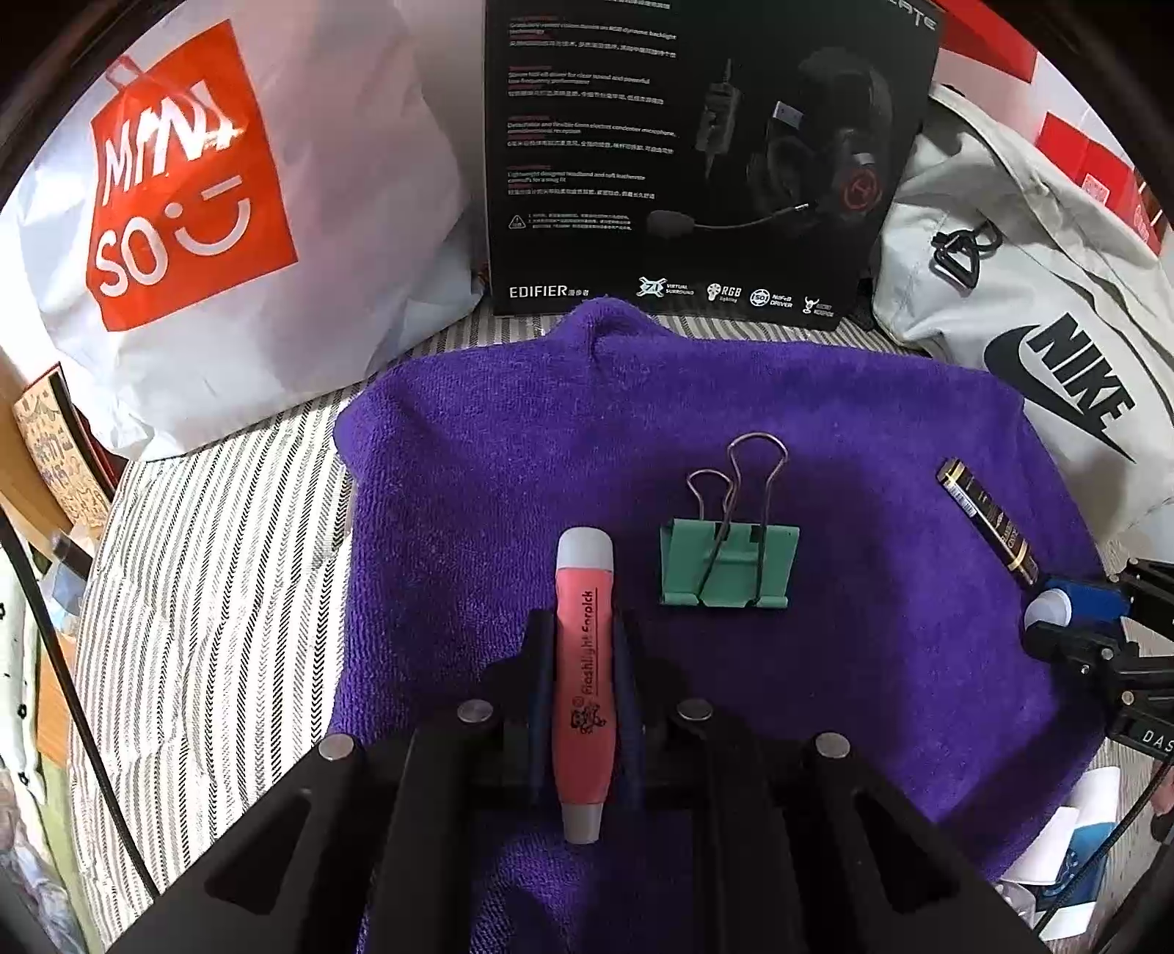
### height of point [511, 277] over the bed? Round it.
Its height is 1 in.

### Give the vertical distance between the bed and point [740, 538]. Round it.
It's 1 in up.

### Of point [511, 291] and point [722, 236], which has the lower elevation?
Point [511, 291] is lower.

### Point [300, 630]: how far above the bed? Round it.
It's 0 in up.

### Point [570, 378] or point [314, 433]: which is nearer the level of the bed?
It's point [314, 433].

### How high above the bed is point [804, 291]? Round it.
It's 1 in up.

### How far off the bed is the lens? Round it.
It's 5 in up.

